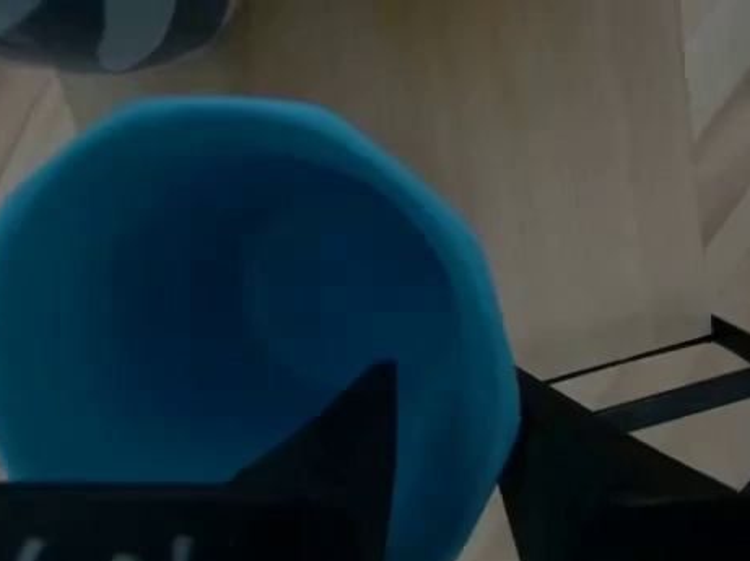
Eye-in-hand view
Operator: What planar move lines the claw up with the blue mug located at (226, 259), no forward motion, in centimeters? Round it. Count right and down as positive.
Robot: -6, -1
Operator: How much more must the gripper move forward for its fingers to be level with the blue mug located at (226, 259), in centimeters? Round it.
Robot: 5
